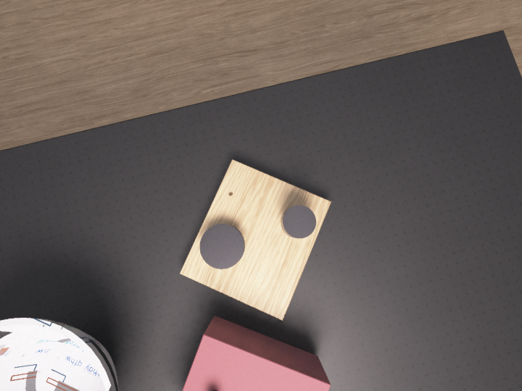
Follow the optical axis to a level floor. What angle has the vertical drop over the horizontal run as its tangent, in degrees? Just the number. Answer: 83
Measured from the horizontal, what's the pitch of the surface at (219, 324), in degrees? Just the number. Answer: 90
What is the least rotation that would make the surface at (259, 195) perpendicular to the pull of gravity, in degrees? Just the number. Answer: 0
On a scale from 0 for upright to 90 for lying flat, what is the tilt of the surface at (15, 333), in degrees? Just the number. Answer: 26
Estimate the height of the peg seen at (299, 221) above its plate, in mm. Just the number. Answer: 29
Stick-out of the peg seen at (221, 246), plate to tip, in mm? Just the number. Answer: 11
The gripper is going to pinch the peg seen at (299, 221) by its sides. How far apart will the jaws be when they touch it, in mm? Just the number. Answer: 28
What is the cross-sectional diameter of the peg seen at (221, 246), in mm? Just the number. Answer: 40
